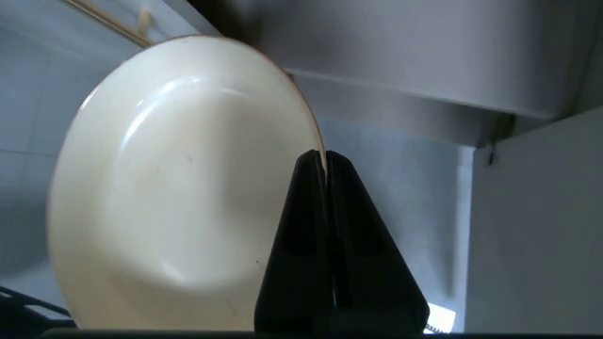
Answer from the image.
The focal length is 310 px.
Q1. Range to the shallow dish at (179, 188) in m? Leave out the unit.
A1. 0.188

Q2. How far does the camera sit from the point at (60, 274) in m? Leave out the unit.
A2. 0.155

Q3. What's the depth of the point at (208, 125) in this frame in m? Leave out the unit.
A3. 0.186

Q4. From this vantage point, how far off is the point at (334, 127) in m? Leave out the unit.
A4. 0.825

